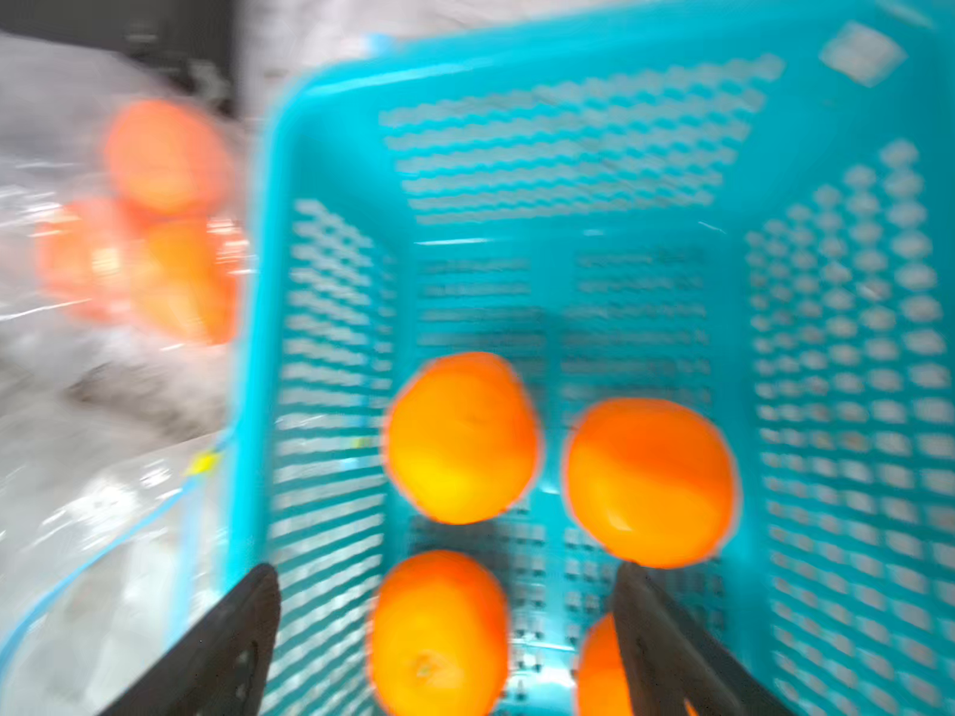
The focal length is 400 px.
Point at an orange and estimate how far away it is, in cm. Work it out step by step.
Pixel: (437, 637)
Endpoints: (369, 633), (508, 633)
Span in pixels = 508 - 369 = 139 px
Physical span ≈ 6.8 cm
Distance = focal length × physical span / span in pixels = 400 × 6.8 / 139 = 19.6 cm
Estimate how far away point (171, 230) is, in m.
0.255
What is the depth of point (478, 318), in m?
0.257
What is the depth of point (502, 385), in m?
0.186
